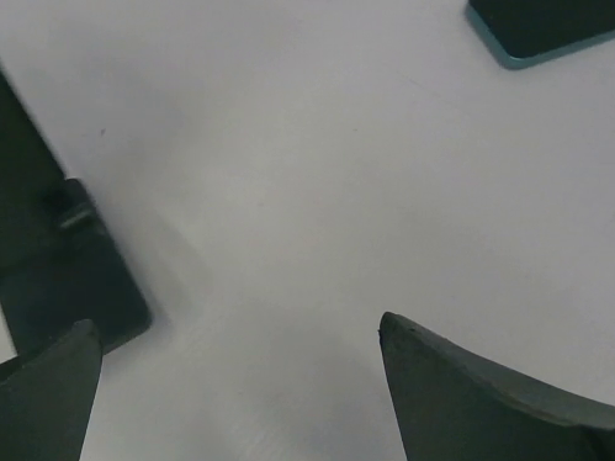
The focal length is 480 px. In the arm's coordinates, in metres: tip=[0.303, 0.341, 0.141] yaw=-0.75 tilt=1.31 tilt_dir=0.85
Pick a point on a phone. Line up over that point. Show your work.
Phone: at (541, 16)
Where the gripper would land: (274, 399)
Gap right in the picture ≈ 0.194 m
Gap up in the picture ≈ 0.250 m
Picture right, in the arm's axes = (cos(yaw), sin(yaw)) = (cos(-0.75), sin(-0.75)) = (0.732, -0.682)
Picture up, in the arm's axes = (-sin(yaw), cos(yaw)) = (0.682, 0.732)
Move = gap right · picture right + gap up · picture up = 0.194 · (0.732, -0.682) + 0.250 · (0.682, 0.732) = (0.313, 0.051) m
Goal = tip + move = (0.303, 0.341) + (0.313, 0.051) = (0.616, 0.392) m
Length of the move = √(0.313² + 0.051²) = 0.317 m
Lined up before the move (within 0.02 m)? 0.317 ≥ 0.02, so no
